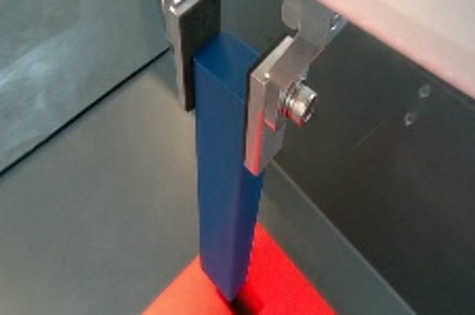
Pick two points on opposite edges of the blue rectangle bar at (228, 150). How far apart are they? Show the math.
True size ≈ 14.6 cm
Edge pixels: (224, 34), (233, 294)
Apparent size = √((233 − 224)² + (294 − 34)²) = 260 px
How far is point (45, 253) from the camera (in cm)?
35.7
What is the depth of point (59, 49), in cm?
43.0
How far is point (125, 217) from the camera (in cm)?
37.0
